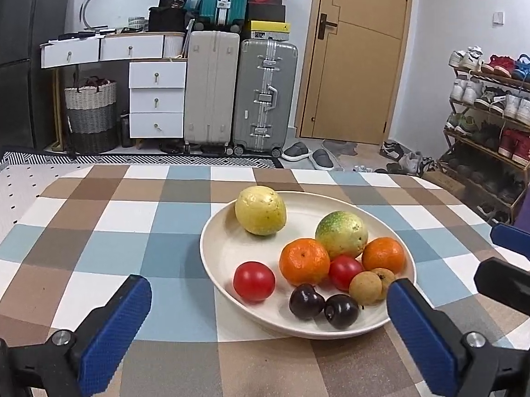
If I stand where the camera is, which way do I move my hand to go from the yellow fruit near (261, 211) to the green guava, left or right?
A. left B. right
B
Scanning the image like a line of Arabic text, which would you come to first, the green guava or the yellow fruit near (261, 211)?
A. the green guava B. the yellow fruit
A
